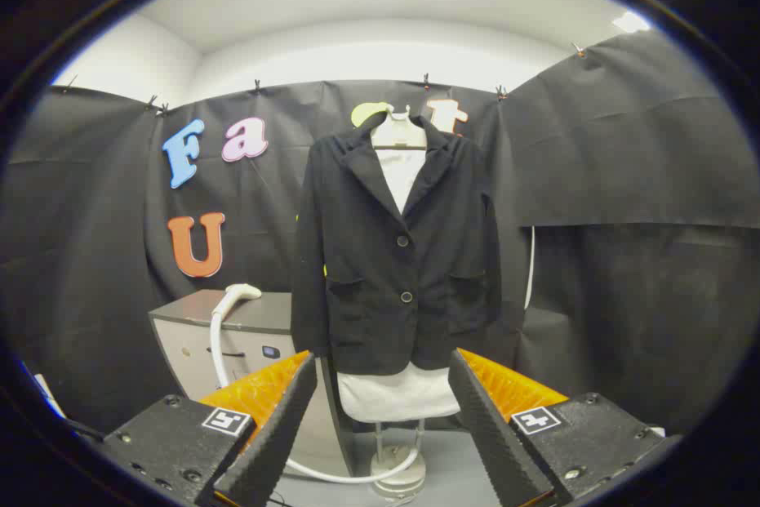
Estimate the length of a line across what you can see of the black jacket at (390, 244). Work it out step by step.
Physical size ≈ 42.5 cm
Endpoints: (295, 244), (497, 244)
Size in pixels = 497 - 295 = 202 px
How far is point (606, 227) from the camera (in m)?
0.627
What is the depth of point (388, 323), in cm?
48.2
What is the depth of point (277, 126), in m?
0.888
